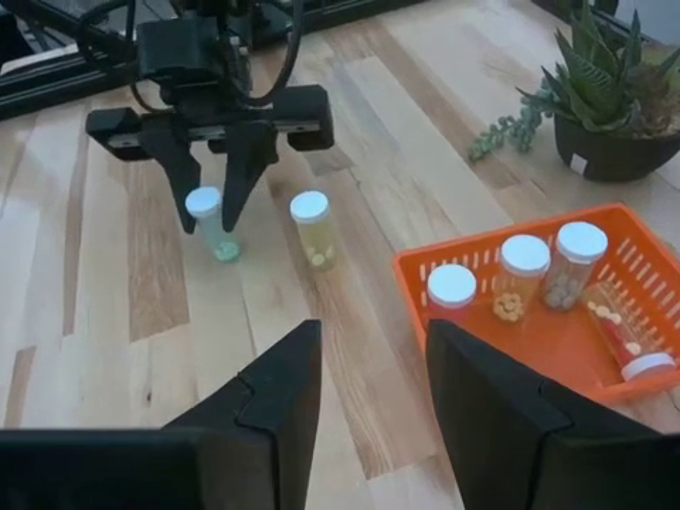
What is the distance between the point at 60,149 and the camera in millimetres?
513

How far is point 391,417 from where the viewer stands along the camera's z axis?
10.94 inches

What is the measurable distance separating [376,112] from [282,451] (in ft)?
1.501

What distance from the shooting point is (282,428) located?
0.062 metres

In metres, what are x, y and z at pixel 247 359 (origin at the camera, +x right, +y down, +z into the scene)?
(-0.064, 0.072, 0.315)

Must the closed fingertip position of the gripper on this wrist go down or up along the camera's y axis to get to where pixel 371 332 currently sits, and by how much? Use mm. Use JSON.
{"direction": "down", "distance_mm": 34}

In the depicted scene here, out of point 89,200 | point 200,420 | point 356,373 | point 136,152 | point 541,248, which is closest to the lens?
point 200,420

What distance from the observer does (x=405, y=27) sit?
597 mm

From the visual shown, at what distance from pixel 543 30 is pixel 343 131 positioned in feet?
0.946

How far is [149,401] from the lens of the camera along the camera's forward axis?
0.993ft

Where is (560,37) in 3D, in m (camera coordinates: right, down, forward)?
(0.160, -0.158, 0.336)

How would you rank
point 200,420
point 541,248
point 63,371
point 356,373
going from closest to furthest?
point 200,420 → point 541,248 → point 356,373 → point 63,371

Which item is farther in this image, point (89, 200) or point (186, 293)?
point (89, 200)

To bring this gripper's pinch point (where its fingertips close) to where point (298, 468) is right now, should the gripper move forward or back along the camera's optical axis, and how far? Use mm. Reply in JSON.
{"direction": "back", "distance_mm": 35}

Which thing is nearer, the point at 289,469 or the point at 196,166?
the point at 289,469

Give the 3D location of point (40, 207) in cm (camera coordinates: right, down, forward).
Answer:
(-29.9, -4.7, 44.9)

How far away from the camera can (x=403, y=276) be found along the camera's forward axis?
272 mm

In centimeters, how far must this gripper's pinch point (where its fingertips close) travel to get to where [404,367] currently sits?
19.9

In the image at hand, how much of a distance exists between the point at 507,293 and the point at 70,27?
0.559 meters

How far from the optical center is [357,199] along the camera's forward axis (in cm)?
40.3

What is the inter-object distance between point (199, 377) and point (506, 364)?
0.270 metres

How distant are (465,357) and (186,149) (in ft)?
1.034

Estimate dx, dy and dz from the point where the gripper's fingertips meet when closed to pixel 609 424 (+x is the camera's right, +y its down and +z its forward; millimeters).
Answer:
(26, 3, -50)

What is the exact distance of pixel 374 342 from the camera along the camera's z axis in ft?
1.025

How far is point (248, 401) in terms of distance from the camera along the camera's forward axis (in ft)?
0.214

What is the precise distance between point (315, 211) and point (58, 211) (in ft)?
0.949

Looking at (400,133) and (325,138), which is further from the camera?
(400,133)
